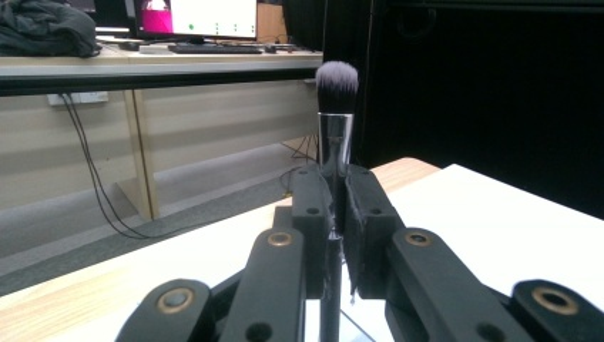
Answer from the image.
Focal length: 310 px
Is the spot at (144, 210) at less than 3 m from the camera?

yes

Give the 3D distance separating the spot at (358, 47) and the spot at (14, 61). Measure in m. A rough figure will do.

around 1.2 m

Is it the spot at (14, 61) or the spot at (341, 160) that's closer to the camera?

the spot at (341, 160)

